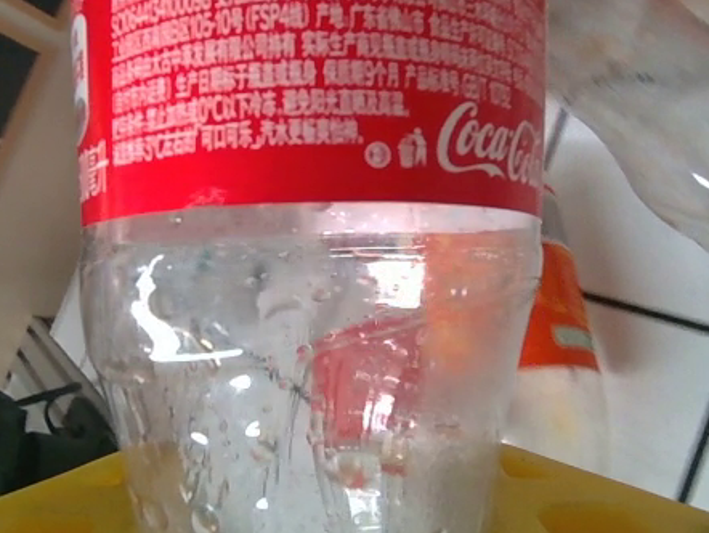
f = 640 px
Which is closest to the camera between pixel column 93, row 161 and pixel column 613, row 344? Answer in JSON.
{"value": "pixel column 93, row 161"}
Tell me: pixel column 300, row 2 or pixel column 58, row 432, which is nearer the camera? Answer in JSON.
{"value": "pixel column 300, row 2"}
Give the 3D distance separating pixel column 93, row 161 and pixel column 58, row 432. Answer in cm. Answer in JSON.
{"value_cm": 56}
What's the distance between pixel column 246, row 240 and pixel column 300, row 2 in cm? Answer in JSON.
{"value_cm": 2}
